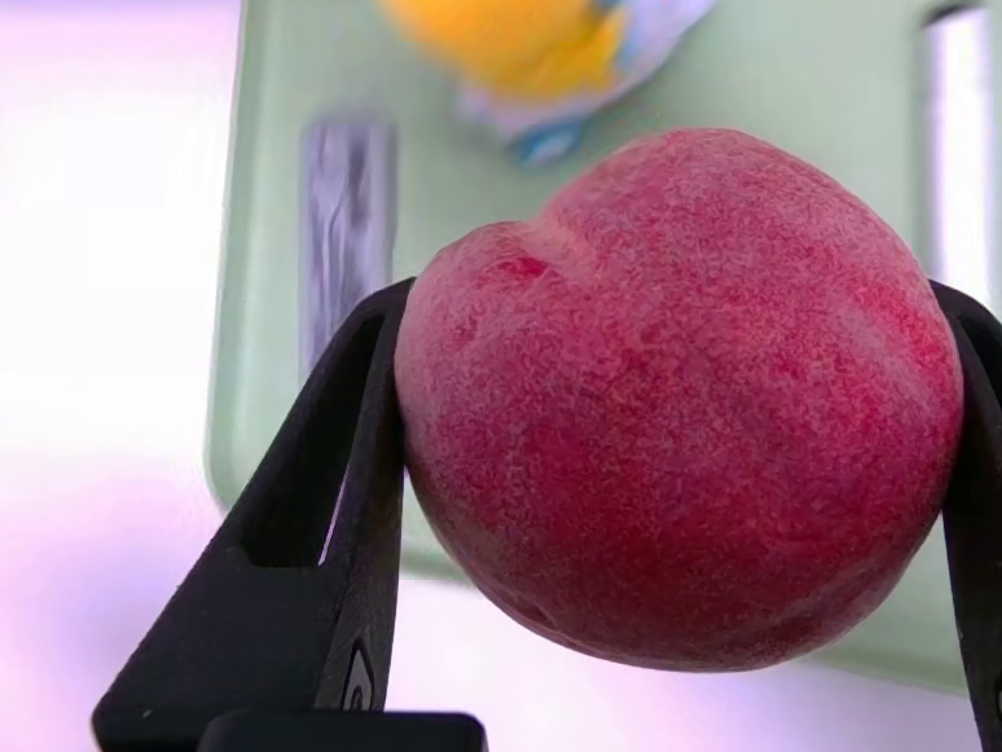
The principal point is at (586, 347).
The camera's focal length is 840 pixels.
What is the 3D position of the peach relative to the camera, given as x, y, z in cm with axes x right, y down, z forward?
[0.9, 0.4, 8.4]
